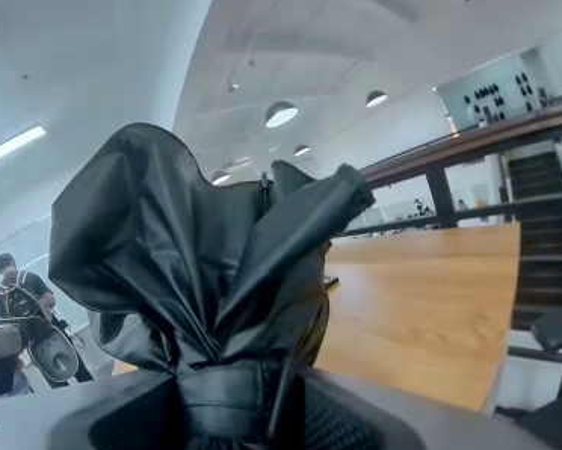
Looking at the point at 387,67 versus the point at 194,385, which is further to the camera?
the point at 387,67

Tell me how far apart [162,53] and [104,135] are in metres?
2.03

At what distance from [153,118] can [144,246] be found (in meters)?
3.02

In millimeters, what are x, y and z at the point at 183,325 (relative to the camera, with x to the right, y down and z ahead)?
(-37, 39, 78)

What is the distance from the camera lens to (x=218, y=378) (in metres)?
0.07

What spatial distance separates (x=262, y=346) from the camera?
8.2 cm

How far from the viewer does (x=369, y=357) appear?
31.0 centimetres

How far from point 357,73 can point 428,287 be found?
6.28 m

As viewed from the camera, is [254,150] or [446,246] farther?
[254,150]

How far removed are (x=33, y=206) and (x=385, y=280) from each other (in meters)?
3.90

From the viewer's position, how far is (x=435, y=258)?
505 millimetres

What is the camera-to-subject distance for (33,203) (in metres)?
2.04

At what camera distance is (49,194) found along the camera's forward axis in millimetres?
2192

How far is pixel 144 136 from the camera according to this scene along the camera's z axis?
0.318 feet

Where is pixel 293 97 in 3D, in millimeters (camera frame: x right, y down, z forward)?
(395, -3184, 5515)

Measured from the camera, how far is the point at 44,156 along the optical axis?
214.9cm

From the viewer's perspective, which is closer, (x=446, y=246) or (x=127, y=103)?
(x=446, y=246)

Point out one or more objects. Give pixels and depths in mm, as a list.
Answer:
- black folded fabric umbrella (203, 246): 91 mm
